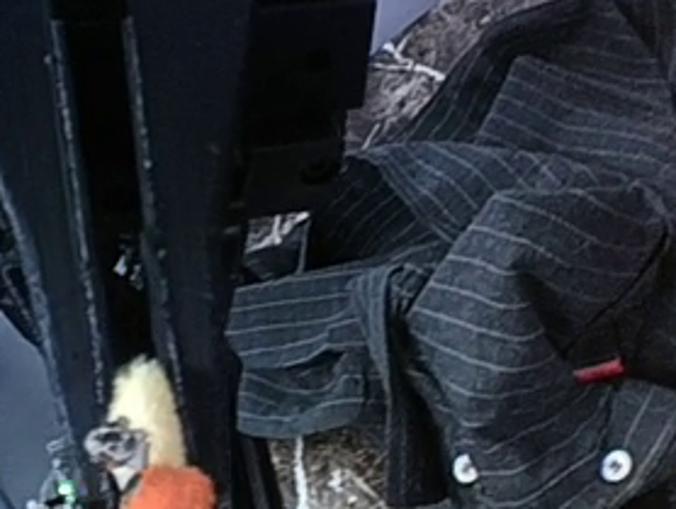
> i need the depth for point (524, 442)
roughly 11.9 inches
> Say whether point (560, 217) is located less than 5 inches from the camera that shot this. (Y/N)
N
> Camera-wise, point (20, 217) or point (295, 485), which is closer?
point (20, 217)
> Guess how far point (10, 507) is from the lens.
roughly 21.8 inches
> How far from the camera would you say point (390, 198) is?
roughly 16.0 inches
